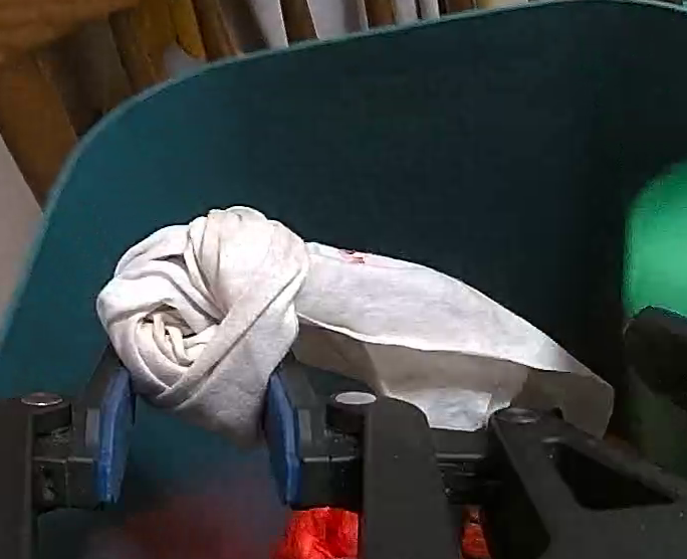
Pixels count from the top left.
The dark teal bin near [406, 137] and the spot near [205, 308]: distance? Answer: 153 mm
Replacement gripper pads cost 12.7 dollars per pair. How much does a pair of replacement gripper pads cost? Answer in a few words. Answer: 12.7 dollars per pair
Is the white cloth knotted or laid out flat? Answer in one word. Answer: Knotted
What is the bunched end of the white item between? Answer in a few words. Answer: The gripper's blue-padded jaws
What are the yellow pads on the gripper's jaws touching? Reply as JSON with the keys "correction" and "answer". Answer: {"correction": "The pads are blue, not yellow", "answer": "the white cloth"}
